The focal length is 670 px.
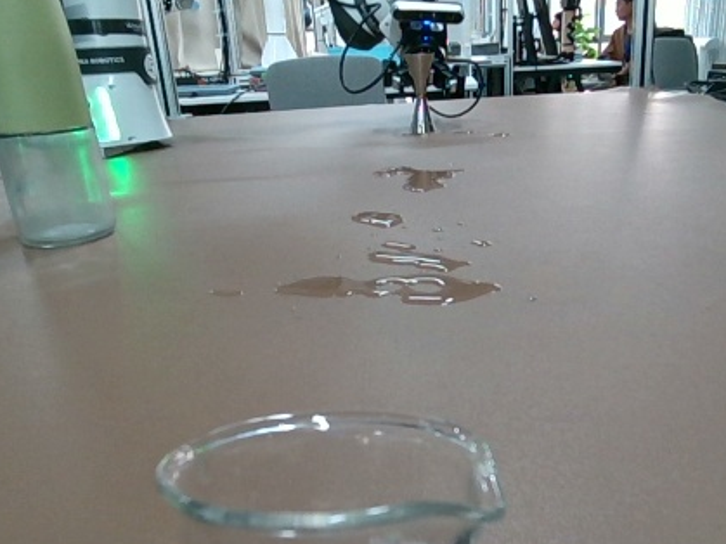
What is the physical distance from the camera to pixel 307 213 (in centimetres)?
57.9

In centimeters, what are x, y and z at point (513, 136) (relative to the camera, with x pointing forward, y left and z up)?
(94.8, -21.3, 19.1)

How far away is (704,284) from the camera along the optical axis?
34.9 centimetres

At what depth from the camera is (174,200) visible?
0.68 meters

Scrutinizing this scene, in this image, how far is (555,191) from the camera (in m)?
0.59

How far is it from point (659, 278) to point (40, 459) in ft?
1.02

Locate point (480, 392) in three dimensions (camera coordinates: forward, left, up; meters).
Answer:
(0.260, -0.046, -0.048)

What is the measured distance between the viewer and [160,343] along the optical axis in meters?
0.34

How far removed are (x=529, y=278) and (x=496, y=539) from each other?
0.22m

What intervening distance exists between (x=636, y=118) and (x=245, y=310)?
2.909 ft

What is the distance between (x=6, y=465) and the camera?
0.786 ft

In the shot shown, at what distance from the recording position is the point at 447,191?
2.040 ft

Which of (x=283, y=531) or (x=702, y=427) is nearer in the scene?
(x=283, y=531)

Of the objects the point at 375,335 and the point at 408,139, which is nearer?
the point at 375,335

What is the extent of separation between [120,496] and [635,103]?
51.05 inches

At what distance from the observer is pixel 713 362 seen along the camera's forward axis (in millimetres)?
265

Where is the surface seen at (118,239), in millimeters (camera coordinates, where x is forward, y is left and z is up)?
(546, 193, 25)

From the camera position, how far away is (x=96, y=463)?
0.23 metres

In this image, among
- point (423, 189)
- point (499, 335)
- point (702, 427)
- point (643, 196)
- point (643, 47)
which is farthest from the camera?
point (643, 47)

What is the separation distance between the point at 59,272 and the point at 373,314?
0.24 metres

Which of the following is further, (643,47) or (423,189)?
(643,47)

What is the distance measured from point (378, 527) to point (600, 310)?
26.1cm

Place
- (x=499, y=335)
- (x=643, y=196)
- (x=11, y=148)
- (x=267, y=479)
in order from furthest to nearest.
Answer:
(x=643, y=196)
(x=11, y=148)
(x=499, y=335)
(x=267, y=479)
